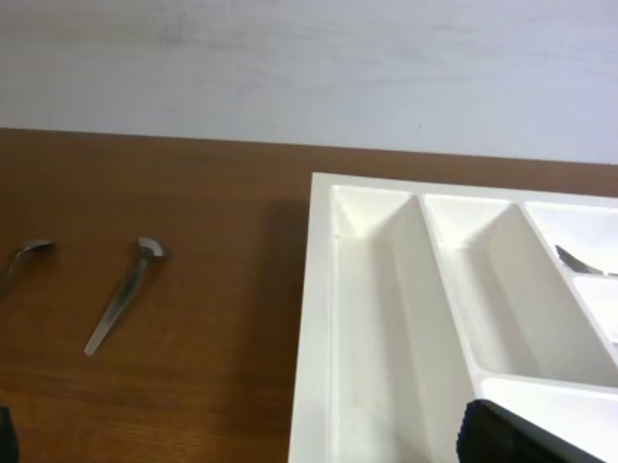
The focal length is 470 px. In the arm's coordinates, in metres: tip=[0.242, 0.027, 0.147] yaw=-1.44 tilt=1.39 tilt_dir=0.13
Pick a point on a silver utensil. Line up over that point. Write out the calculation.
Silver utensil: pixel (35, 245)
Spot straight below the gripper: below the image
Gap right in the image ≈ -0.180 m
Gap up in the image ≈ 0.286 m
Image right, in the arm's axes = (cos(yaw), sin(yaw)) = (cos(-1.44), sin(-1.44)) = (0.130, -0.991)
Image up, in the arm's axes = (-sin(yaw), cos(yaw)) = (0.991, 0.130)
Move = gap right * image right + gap up * image up = -0.180 * (0.130, -0.991) + 0.286 * (0.991, 0.130) = (0.260, 0.216) m
Target = tip + move = (0.242, 0.027) + (0.260, 0.216) = (0.502, 0.243) m
Length of the move = sqrt(0.260^2 + 0.216^2) = 0.338 m
Already lined up (within 0.02 m)? 0.338 >= 0.02, so no
